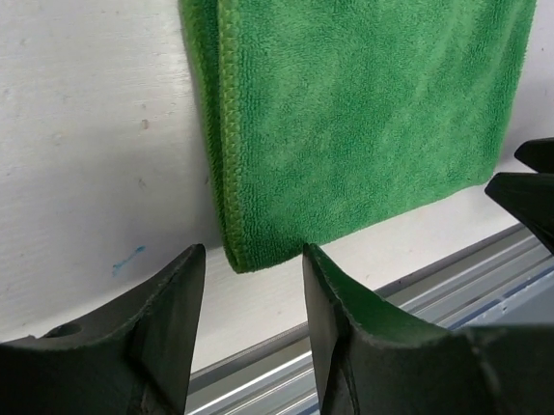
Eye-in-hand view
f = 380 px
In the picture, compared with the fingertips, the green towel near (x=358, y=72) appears higher.
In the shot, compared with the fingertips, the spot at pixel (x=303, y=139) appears higher.
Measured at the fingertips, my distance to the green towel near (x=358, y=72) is 7.8 centimeters.
